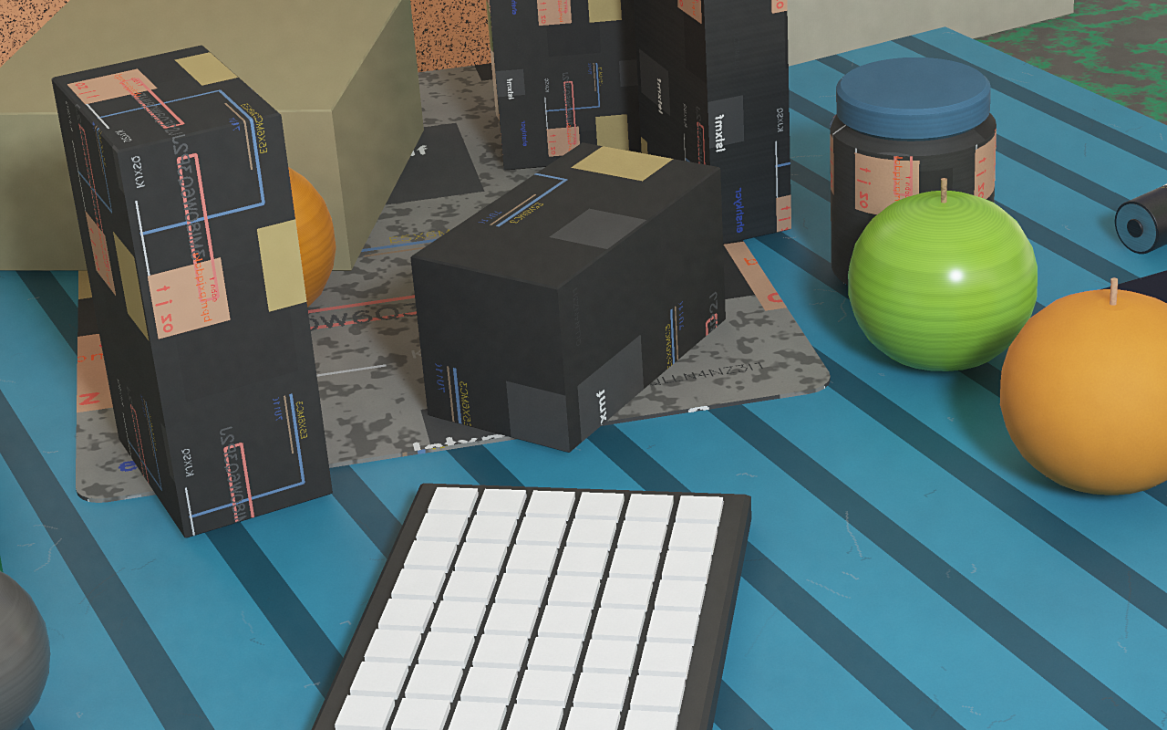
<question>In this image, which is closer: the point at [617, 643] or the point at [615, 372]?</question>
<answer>the point at [617, 643]</answer>
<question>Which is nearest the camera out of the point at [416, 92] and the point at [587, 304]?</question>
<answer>the point at [587, 304]</answer>
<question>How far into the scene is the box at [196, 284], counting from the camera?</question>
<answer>803 millimetres</answer>
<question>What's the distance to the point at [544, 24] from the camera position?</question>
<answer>1115 millimetres</answer>
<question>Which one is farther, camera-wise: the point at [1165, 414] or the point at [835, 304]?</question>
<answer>the point at [835, 304]</answer>
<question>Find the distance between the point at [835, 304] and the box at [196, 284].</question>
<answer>321 millimetres</answer>
